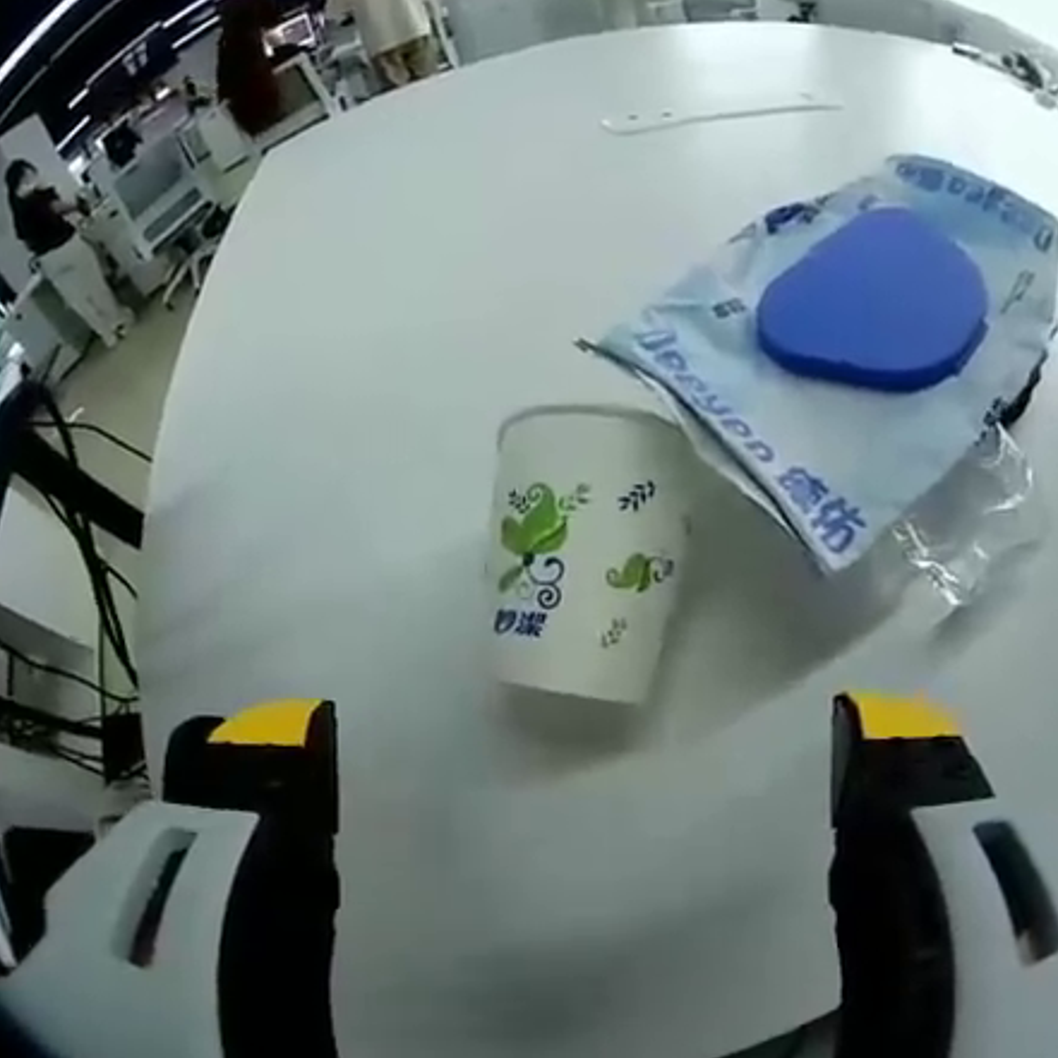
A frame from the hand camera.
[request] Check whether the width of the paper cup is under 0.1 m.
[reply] yes
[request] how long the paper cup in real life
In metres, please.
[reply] 0.078
